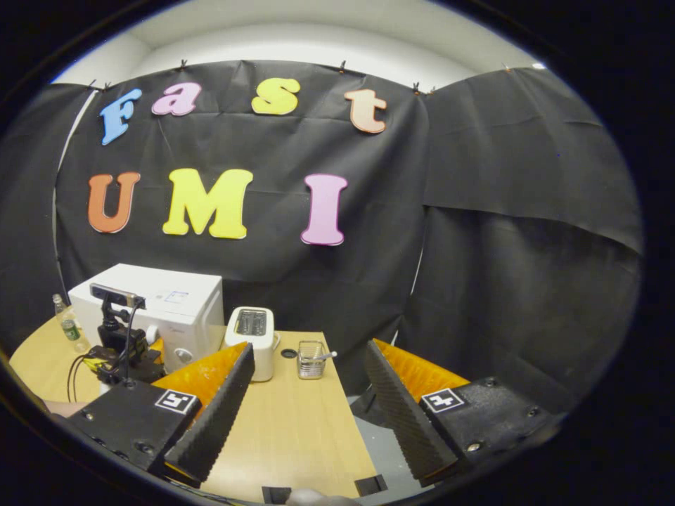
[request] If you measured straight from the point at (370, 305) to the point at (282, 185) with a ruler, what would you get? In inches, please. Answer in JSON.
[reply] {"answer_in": 26.3}
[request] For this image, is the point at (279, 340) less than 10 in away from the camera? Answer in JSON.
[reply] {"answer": false}
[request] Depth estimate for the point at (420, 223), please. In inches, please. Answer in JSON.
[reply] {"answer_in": 35.9}
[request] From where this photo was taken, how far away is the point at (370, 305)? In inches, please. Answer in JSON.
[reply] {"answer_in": 37.2}
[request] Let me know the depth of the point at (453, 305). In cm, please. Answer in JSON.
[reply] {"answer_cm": 70.5}
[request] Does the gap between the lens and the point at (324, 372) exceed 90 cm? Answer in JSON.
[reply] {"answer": false}
